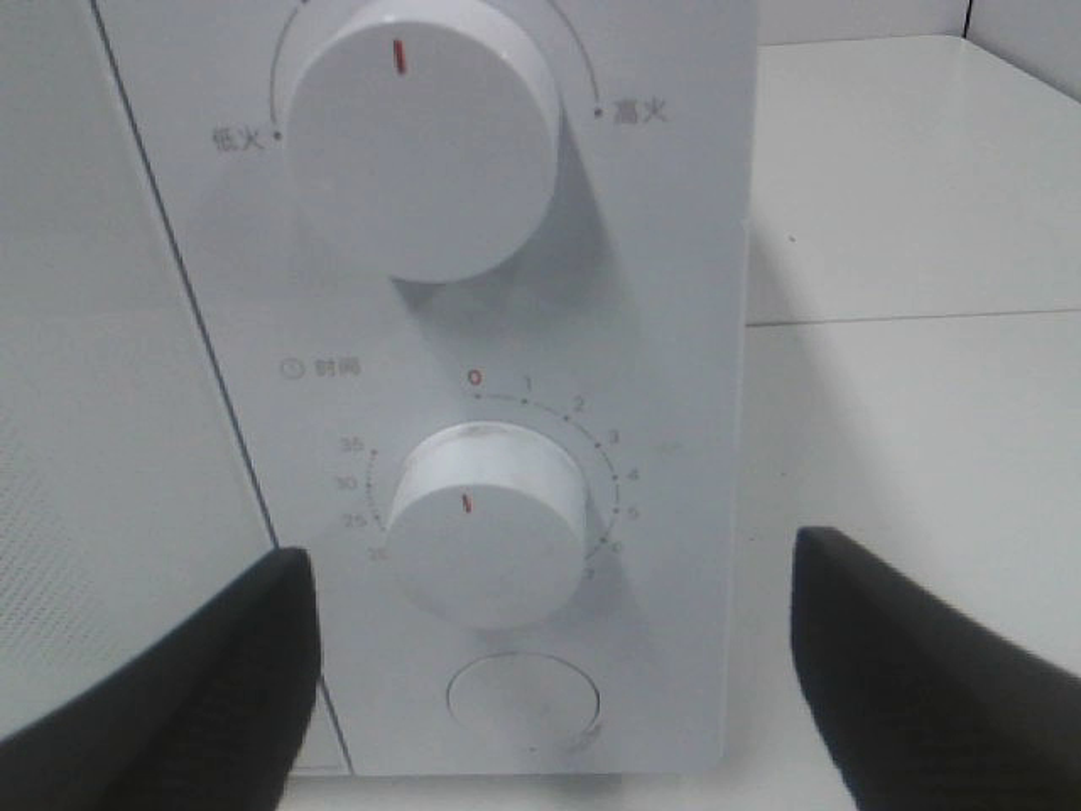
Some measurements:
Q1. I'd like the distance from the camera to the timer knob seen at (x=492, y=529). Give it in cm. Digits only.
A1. 14.3

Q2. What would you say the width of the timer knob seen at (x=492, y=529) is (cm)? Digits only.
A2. 3.5

